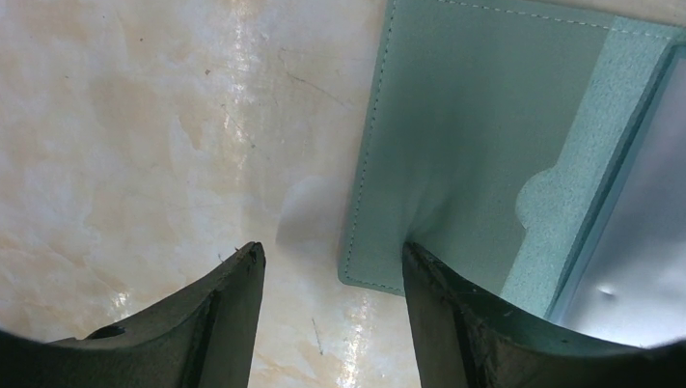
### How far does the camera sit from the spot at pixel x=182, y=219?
It's roughly 16.5 cm from the lens.

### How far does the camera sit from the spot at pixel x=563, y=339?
It's roughly 6.9 cm from the lens.

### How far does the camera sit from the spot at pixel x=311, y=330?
It's roughly 17.7 cm from the lens.

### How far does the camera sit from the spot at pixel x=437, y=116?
It's roughly 13.1 cm from the lens.

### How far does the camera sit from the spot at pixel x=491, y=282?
It's roughly 15.2 cm from the lens.

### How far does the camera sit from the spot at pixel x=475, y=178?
It's roughly 13.7 cm from the lens.

